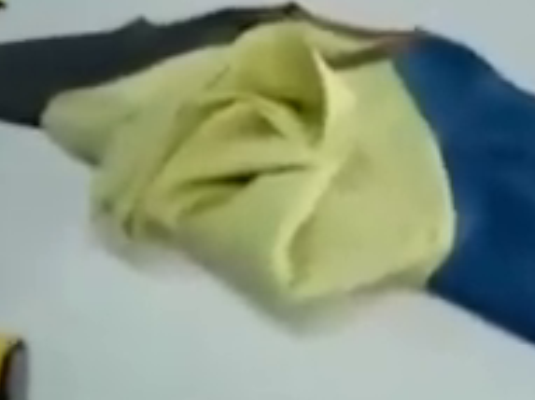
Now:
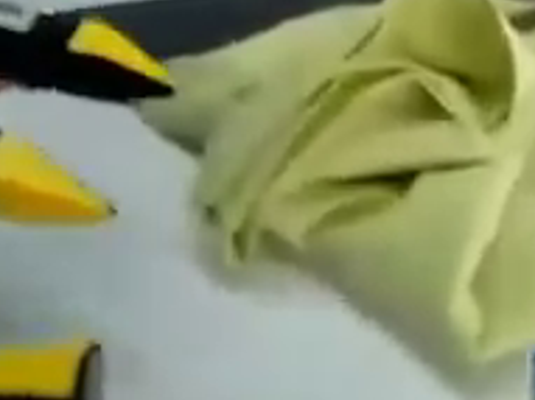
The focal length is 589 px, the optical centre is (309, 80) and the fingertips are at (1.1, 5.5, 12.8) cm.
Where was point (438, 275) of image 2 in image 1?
[263, 246]
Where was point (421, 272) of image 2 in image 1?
[252, 244]
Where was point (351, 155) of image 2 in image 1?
[204, 162]
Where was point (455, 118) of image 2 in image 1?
[283, 135]
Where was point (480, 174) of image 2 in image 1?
[302, 175]
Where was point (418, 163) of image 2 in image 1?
[255, 167]
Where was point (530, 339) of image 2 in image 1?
[327, 290]
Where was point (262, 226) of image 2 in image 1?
[144, 215]
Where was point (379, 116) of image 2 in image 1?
[224, 133]
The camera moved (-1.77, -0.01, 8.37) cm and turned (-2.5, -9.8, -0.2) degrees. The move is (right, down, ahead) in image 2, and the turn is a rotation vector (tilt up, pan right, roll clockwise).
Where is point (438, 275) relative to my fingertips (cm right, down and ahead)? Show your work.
Match in image 1: (263, 246)
Lens distortion: too large to triangulate
Estimated depth ≈ 17.6 cm
Right of the camera ≈ 4.1 cm
Down from the camera ≈ 6.2 cm
From the fingertips = (right, down, depth) − fingertips = (4.1, 6.2, 17.6) − (1.1, 5.5, 12.8) = (3.0, 0.7, 4.8) cm
Between the fingers? no
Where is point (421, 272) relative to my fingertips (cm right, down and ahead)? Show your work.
Match in image 1: (252, 244)
Lens distortion: too large to triangulate
Estimated depth ≈ 18.1 cm
Right of the camera ≈ 3.6 cm
Down from the camera ≈ 6.2 cm
From the fingertips = (right, down, depth) − fingertips = (3.6, 6.2, 18.1) − (1.1, 5.5, 12.8) = (2.5, 0.7, 5.3) cm
Between the fingers? no
